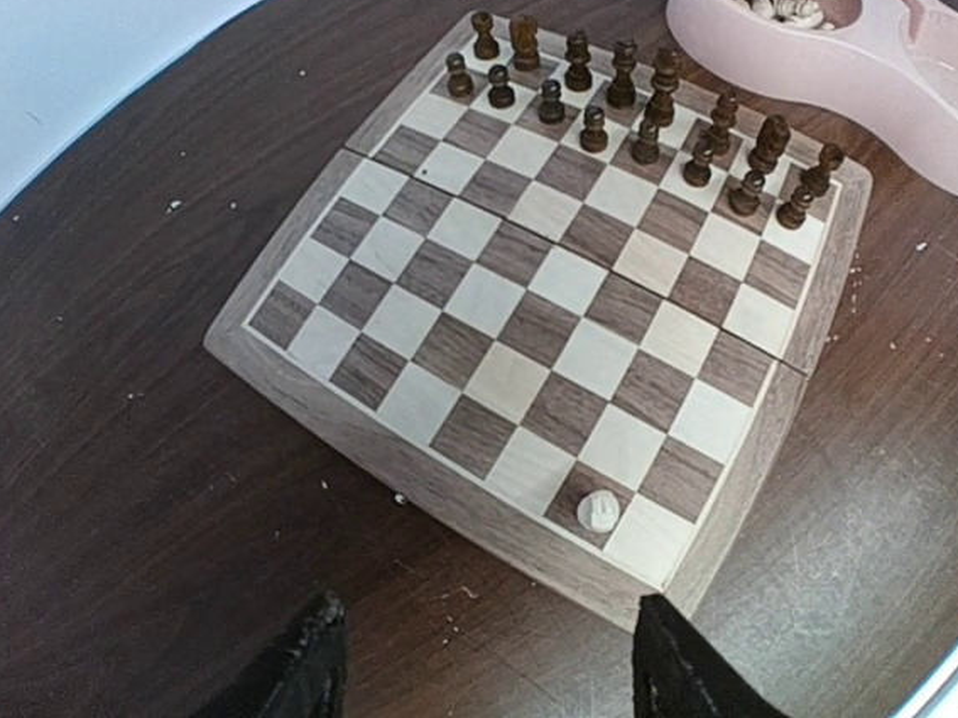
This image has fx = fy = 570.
What side-to-side motion aligns the claw with the pink double bowl seen at x=906, y=68? Report lengths in m. Leave out the unit. Use signs: + is right.
Answer: 0.267
Say whether the arm needs to shift left or right to align with the board seen at x=524, y=321.
Answer: right
How much should the hand move up or down, in its own frame, to line up with the pink double bowl seen at x=906, y=68? Report lengths in m. Leave out the unit. Positive means up.
Answer: 0.129
How far must the end effector move forward until its tips are level with the pink double bowl seen at x=906, y=68? Report lengths in m. Leave out the unit.
Answer: 0.256
How far forward must the end effector still travel before its fingertips draw level with the board seen at x=524, y=321? Report lengths in m. Leave out the unit.
Answer: 0.187
